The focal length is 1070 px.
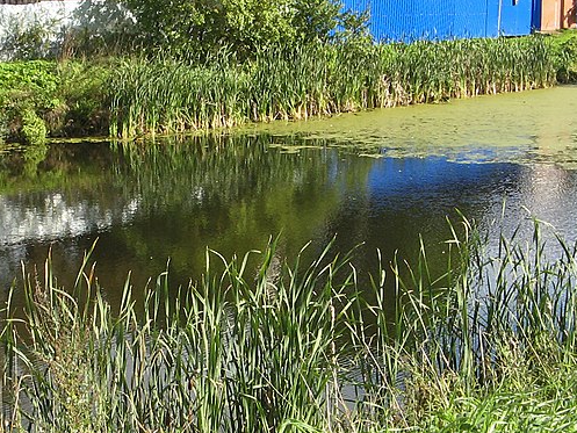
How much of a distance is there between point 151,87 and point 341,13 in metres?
6.01

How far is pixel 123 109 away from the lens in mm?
20543

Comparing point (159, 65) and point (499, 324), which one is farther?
point (159, 65)

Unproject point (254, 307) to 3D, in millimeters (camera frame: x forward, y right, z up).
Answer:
(6357, -201, -534)

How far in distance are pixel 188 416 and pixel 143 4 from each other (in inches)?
709

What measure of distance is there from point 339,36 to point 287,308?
1838 cm

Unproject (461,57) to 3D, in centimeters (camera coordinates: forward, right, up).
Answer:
(2563, 391, 365)

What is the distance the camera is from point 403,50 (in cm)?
2480

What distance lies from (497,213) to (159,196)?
4.51 metres

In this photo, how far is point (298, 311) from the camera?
661cm

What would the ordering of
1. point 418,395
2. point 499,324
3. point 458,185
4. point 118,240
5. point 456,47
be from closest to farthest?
point 418,395 → point 499,324 → point 118,240 → point 458,185 → point 456,47

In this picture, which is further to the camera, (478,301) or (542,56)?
(542,56)

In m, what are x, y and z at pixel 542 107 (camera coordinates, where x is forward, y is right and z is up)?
(24.22, 5.40, 2.34)

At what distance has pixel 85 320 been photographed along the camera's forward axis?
634 cm

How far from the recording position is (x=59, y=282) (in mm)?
9949

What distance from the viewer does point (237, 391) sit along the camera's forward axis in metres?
6.20

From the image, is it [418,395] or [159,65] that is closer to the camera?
[418,395]

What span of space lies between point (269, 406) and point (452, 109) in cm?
1821

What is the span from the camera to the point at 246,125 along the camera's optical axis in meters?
21.6

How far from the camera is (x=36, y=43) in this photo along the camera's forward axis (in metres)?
23.0

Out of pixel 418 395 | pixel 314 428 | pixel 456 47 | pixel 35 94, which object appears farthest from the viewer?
pixel 456 47

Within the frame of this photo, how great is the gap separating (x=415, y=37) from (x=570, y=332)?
2215 cm

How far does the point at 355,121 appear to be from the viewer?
72.6 feet
